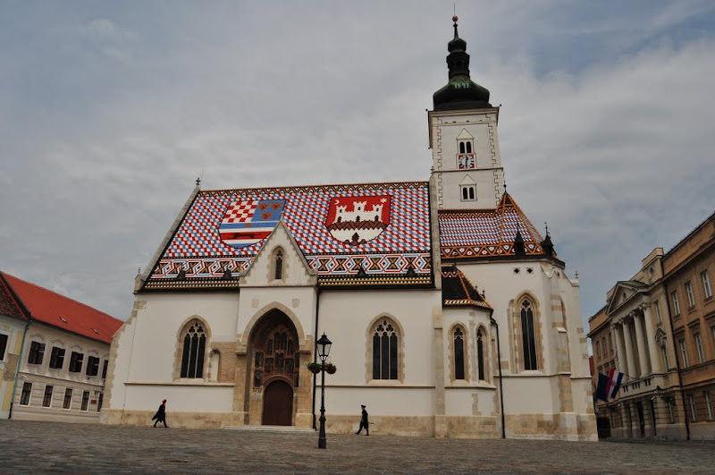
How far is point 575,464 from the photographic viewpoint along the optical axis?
12.4 meters

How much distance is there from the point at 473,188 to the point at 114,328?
33210 millimetres

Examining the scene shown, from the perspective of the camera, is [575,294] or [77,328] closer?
[575,294]

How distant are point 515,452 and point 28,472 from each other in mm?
12963

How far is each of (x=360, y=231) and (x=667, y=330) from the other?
2219 centimetres

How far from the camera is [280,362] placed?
29547mm

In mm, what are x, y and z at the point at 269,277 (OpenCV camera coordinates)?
(-4601, 2102, 29797)

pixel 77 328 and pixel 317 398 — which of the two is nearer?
pixel 317 398

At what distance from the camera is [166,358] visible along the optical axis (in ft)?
99.1

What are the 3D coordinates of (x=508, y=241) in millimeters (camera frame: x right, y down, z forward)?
(8725, 259, 33031)

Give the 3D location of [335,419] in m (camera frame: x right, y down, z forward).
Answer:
(-1.07, 8.86, 27.83)

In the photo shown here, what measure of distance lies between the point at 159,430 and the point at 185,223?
14.8 m

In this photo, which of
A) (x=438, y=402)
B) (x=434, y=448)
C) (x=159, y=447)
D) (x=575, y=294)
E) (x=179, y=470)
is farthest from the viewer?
(x=575, y=294)

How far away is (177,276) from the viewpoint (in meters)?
31.8

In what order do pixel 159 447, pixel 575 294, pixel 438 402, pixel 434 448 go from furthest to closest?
pixel 575 294 → pixel 438 402 → pixel 434 448 → pixel 159 447

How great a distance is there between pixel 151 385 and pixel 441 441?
1573cm

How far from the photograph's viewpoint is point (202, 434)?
21.5 meters

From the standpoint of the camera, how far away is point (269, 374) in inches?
1156

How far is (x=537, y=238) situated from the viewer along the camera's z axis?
3353 cm

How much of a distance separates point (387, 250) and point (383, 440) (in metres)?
11.8

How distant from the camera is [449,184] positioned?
47062 millimetres

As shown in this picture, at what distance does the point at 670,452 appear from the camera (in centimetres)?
1841
